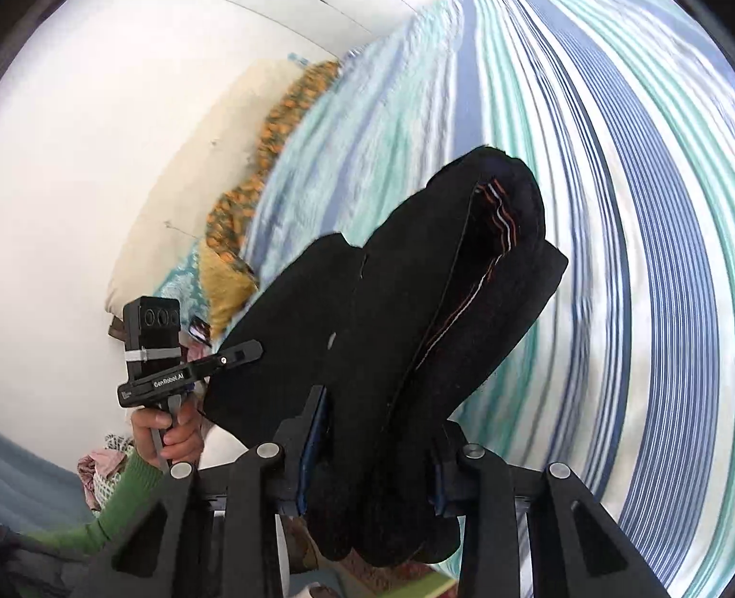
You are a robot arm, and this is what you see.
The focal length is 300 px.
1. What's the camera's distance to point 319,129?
Looks like 91.7 cm.
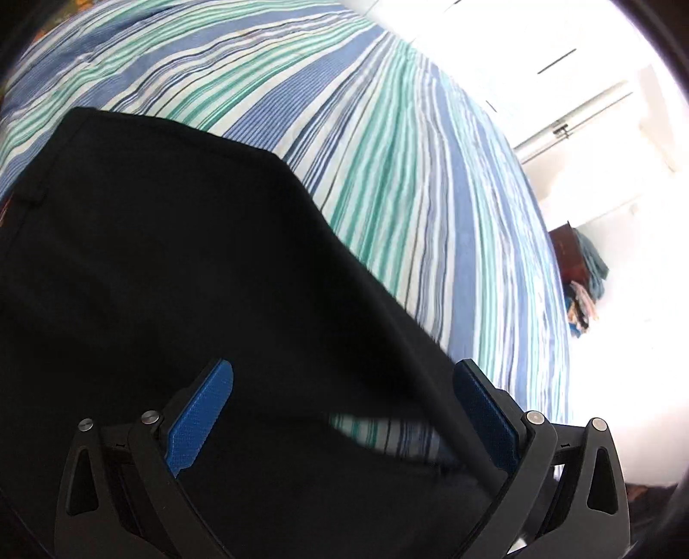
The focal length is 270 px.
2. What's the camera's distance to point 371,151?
Looks like 32.3 cm.
